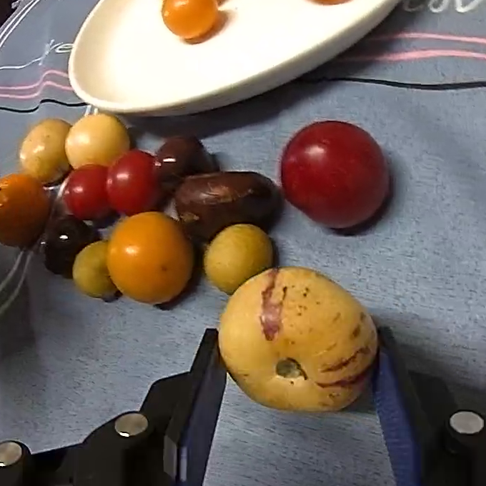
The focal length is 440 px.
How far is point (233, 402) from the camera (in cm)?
15.2
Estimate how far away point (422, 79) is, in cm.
19.2
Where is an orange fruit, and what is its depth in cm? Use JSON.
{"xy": [149, 248], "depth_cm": 16.4}
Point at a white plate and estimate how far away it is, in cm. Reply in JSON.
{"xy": [129, 64], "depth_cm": 27.7}
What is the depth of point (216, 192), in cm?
16.3
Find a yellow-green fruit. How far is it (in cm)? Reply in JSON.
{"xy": [241, 251], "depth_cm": 16.3}
